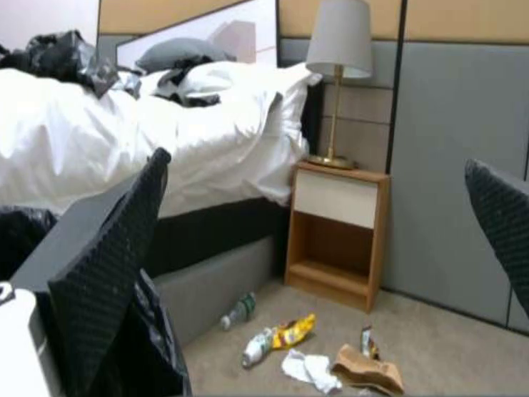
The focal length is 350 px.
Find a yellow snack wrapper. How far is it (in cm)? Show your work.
Position in the image: (290, 334)
Opposite edges: (272, 340), (313, 325)
Apparent size = sqrt((313 - 272)^2 + (340 - 325)^2) = 44 px
Actual size ≈ 14.6 cm
Distance from the camera = focal length * actual size / apparent size = 350 * 14.6 / 44 = 116.1 cm
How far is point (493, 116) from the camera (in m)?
1.434
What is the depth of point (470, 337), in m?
1.296
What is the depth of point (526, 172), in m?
1.397
